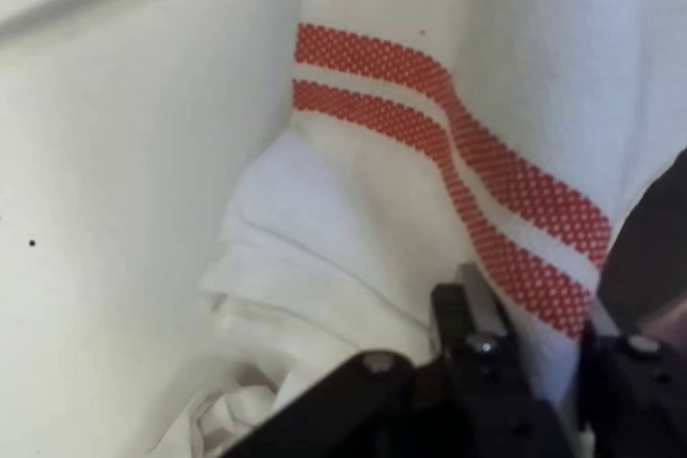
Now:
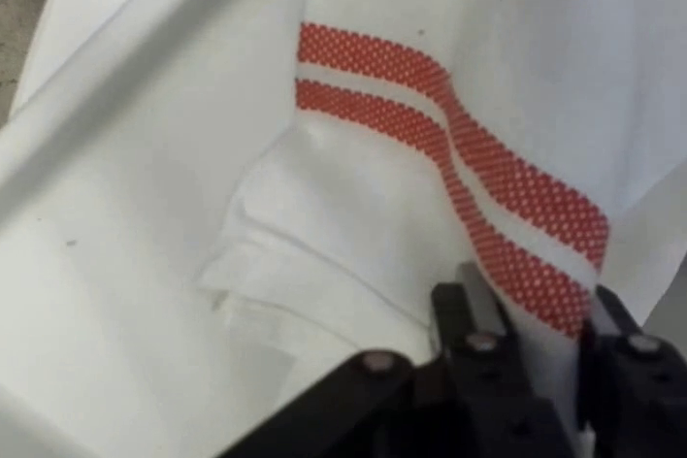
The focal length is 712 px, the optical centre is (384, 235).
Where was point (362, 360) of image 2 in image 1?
on the gripper
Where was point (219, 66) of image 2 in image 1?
[27, 67]
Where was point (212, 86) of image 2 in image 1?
[17, 80]
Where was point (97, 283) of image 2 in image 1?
out of view
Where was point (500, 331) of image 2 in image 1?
on the gripper
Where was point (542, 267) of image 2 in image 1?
moved
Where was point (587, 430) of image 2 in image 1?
on the gripper
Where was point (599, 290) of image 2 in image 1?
on the gripper
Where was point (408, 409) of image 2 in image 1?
on the gripper
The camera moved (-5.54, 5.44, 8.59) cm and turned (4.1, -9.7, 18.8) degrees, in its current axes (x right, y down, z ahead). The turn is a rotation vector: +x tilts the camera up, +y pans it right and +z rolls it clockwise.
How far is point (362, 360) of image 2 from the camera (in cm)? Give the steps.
In image 1: it moves with the camera, so can't triangulate
Depth ≈ 12.0 cm
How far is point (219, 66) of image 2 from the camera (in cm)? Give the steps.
In image 1: (27, 67)
Lens distortion: small
Corrected for the turn = (27, 67) rotated by (-4.1, 9.7, -18.8) degrees = (144, 224)
Disparity in y = 224 - 66 = 158 px
Pixels from centre = 224 - 235 = -11 px
Depth = (focal length · move down - pixels from centre · move ahead) / disparity = (712 · 5.44 - (-11) · 8.59) / 158 = (3873.28 - (-94.49)) / 158 = 3967.77 / 158 = 25.1 cm
